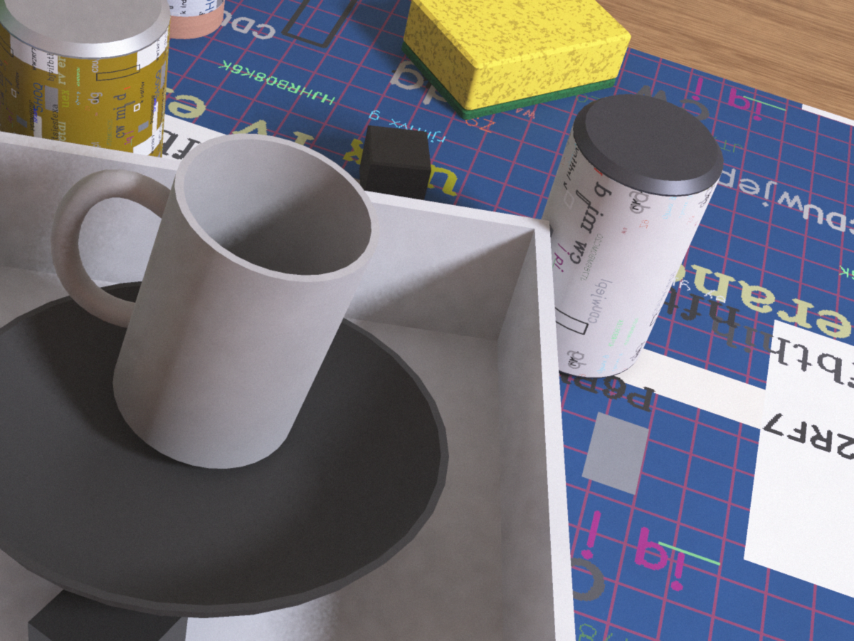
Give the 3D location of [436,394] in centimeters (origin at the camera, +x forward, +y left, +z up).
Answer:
(59.5, -0.4, -3.3)

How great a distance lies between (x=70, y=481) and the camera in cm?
48.4

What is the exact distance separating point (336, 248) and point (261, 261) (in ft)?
0.132

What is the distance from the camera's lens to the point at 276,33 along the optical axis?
771 mm

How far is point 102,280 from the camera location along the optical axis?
0.604 meters

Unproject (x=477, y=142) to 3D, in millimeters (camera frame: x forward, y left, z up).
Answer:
(736, -28, 99)

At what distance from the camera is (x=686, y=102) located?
80.3 centimetres

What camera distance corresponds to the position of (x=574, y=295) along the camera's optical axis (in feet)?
1.922

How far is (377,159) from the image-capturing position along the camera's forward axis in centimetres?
65.8

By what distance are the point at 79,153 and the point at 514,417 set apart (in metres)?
0.213

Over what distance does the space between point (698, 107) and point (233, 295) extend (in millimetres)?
451

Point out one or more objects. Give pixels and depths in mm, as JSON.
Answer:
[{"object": "can", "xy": [623, 224], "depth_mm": 552}, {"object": "block", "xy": [396, 162], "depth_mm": 659}]

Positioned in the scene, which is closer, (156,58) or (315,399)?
(315,399)

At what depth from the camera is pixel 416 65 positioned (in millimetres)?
772

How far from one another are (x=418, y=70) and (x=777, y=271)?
0.774ft

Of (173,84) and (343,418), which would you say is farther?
(173,84)

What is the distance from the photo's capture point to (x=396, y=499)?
0.483 metres

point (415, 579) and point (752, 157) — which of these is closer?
point (415, 579)
